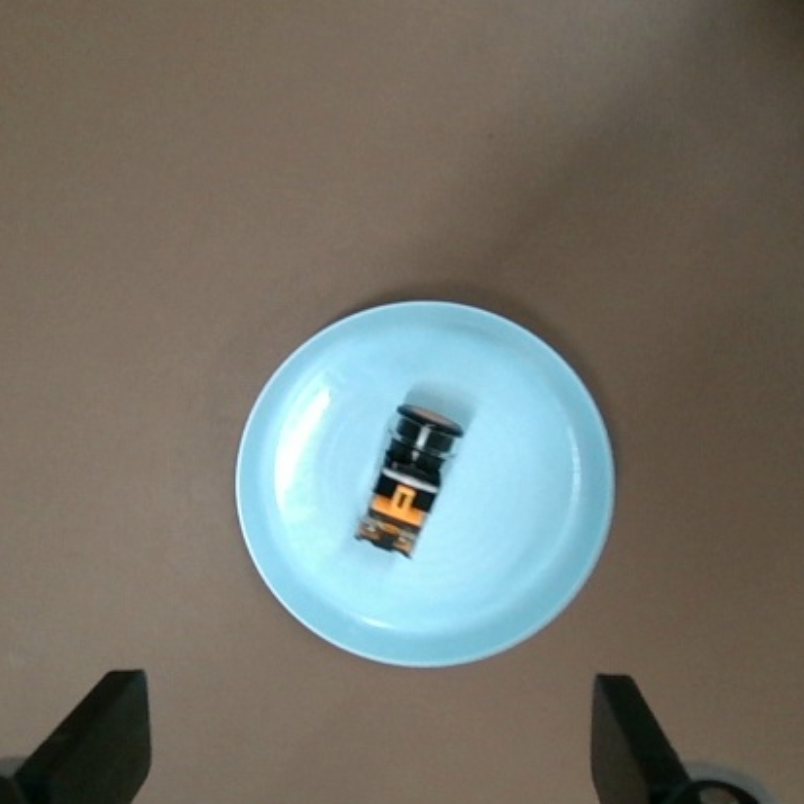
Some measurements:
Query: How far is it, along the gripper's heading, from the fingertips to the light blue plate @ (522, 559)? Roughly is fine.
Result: 23 cm.
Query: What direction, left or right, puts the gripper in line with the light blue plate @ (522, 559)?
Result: Right.
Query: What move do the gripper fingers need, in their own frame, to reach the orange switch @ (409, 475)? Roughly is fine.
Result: 1 cm right, 2 cm up, 19 cm forward.
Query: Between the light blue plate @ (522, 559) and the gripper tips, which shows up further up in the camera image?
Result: The light blue plate @ (522, 559).
